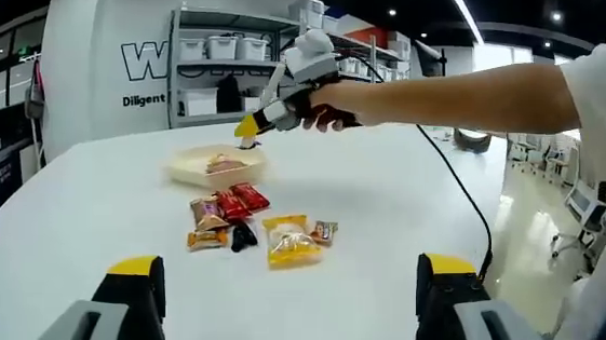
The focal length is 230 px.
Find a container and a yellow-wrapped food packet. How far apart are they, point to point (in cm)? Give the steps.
Container: pixel (219, 45), depth ≈ 206.3 cm
Yellow-wrapped food packet: pixel (292, 249), depth ≈ 21.5 cm
Gap across the image ≈ 145.4 cm
Depth gap = 206.3 − 21.5 = 184.8 cm
Total distance = √(gap across the image² + depth gap²) = √(145.4² + 184.8²) = 235.1 cm
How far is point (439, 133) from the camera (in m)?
1.054
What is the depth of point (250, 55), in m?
2.247
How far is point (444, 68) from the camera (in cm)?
180.1
